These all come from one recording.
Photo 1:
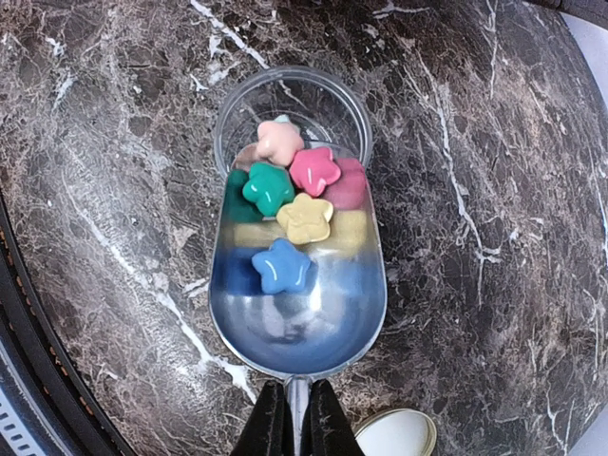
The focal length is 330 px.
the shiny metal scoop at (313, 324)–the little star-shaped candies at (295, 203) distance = 4.9 centimeters.
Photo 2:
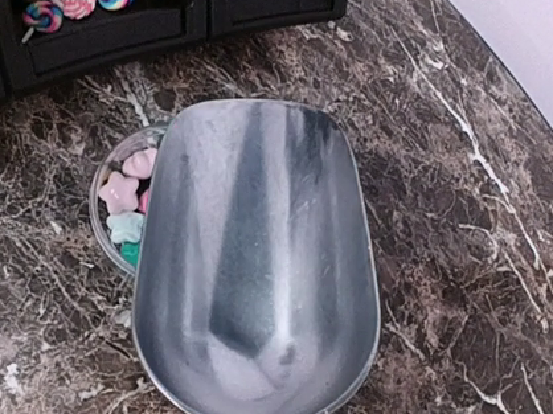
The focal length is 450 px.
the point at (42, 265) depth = 24.0 centimeters.
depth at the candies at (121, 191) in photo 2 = 24.3 centimeters.
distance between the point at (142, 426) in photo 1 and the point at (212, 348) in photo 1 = 9.0 centimeters.
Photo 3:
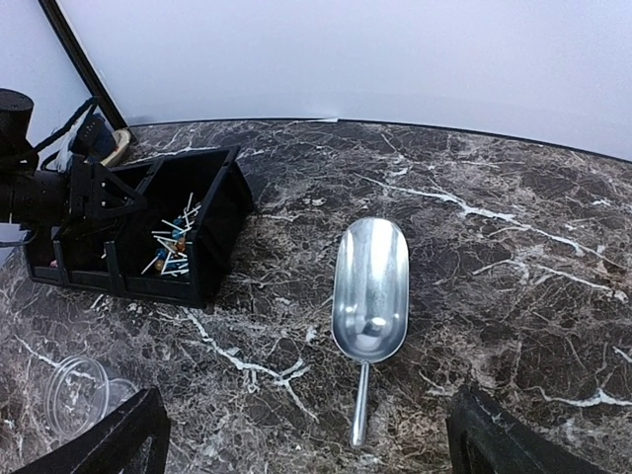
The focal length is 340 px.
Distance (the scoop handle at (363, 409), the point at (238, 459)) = 11.2 centimeters.
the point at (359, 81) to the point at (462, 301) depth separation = 19.2 centimeters.
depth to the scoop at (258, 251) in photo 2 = 12.8 centimeters.
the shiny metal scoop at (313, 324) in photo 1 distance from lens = 10.7 centimeters.
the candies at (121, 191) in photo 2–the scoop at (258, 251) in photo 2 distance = 14.2 centimeters.
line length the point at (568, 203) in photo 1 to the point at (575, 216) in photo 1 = 2.0 centimeters.
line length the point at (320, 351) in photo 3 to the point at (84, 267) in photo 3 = 30.8 centimeters.
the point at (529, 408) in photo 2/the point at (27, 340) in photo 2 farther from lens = The point at (529, 408) in photo 2.
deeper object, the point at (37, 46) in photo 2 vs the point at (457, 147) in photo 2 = The point at (457, 147) in photo 2.
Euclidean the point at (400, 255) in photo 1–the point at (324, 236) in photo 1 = 12.9 centimeters.
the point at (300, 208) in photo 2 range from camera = 13.4 centimeters.
